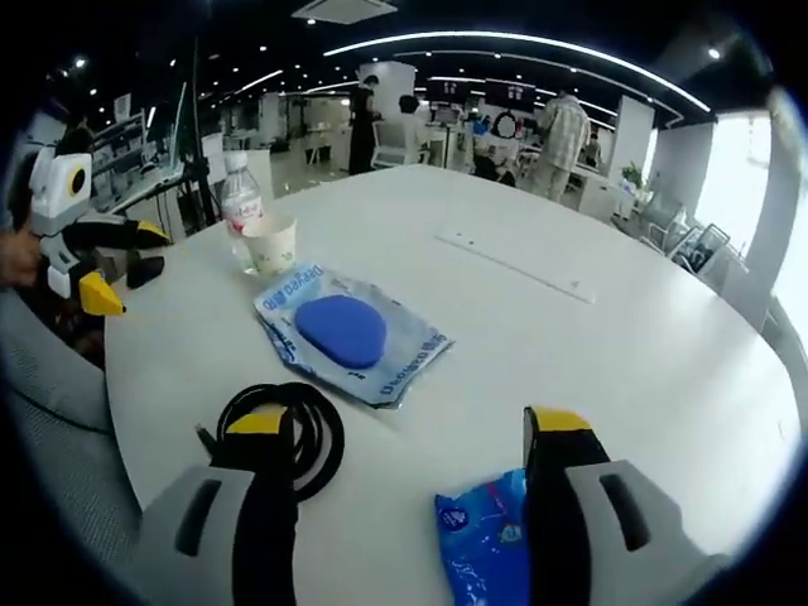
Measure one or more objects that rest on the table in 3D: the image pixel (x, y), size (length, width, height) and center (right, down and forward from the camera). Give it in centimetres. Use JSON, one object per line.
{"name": "blue white wipes package", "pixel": [346, 333], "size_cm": [20.4, 12.5, 2.2], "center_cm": [-6.7, 2.5, 27.3]}

